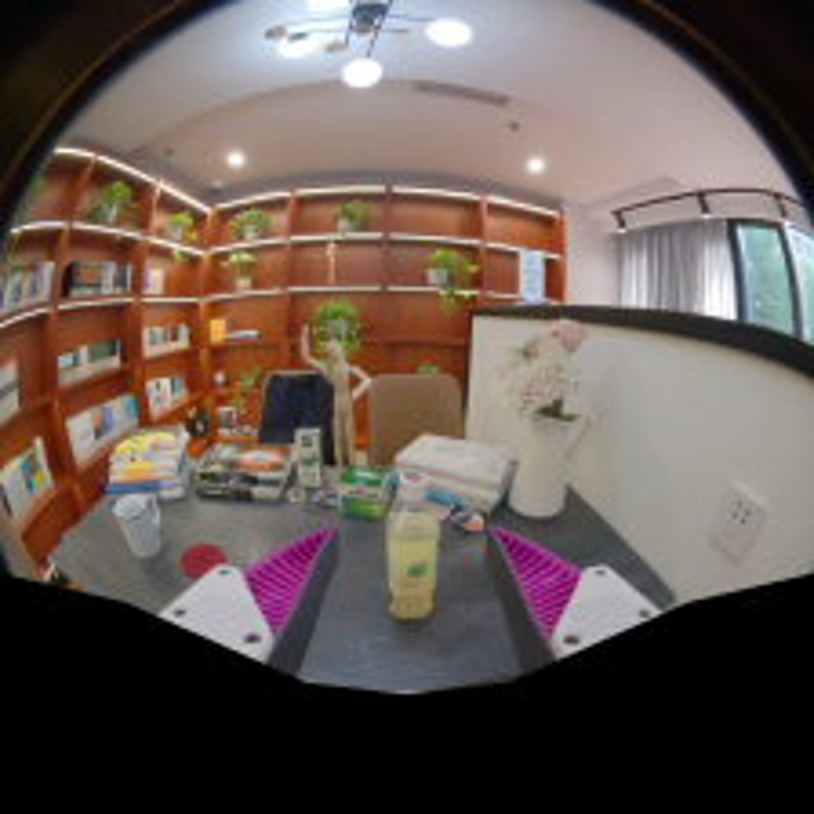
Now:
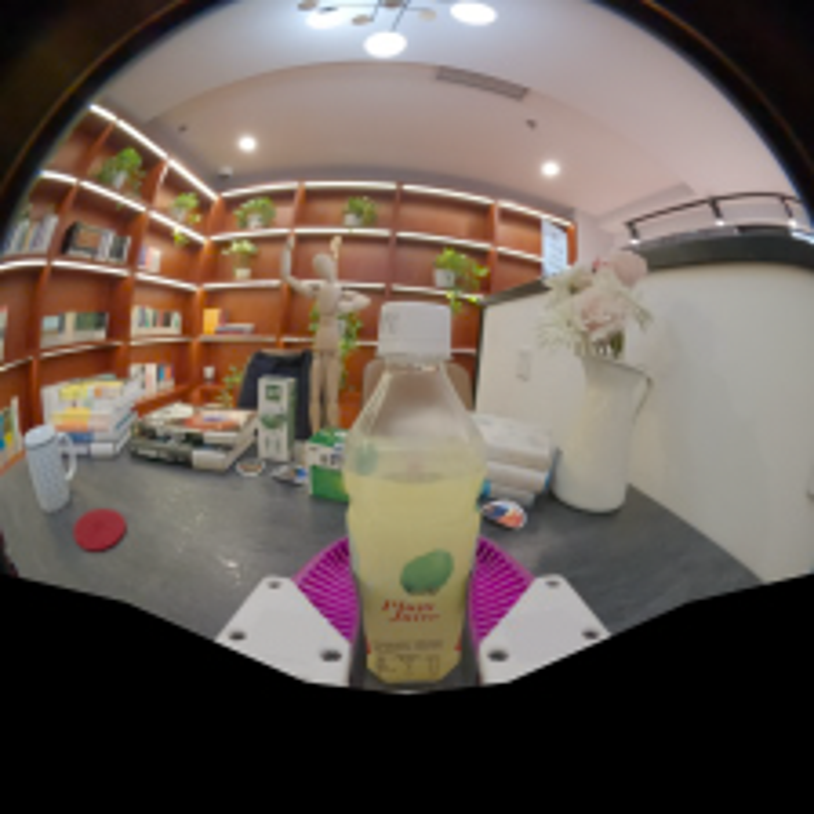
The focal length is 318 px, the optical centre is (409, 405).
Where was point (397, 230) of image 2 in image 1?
[389, 232]
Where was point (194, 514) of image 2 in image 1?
[268, 537]
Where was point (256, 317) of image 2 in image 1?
[260, 324]
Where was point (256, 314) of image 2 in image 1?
[260, 320]
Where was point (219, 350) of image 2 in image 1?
[228, 356]
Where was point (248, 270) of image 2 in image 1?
[249, 279]
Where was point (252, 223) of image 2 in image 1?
[248, 234]
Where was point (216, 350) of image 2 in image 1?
[224, 356]
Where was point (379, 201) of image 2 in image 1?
[370, 204]
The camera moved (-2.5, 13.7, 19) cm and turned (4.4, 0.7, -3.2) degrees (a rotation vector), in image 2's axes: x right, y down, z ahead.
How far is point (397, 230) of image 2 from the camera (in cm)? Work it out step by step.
Same point in image 1: (389, 232)
Lens distortion: too large to triangulate
Estimated depth ≈ 216.5 cm
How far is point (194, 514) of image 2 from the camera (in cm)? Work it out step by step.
Same point in image 1: (268, 537)
Lens distortion: too large to triangulate
Estimated depth ≈ 29.3 cm
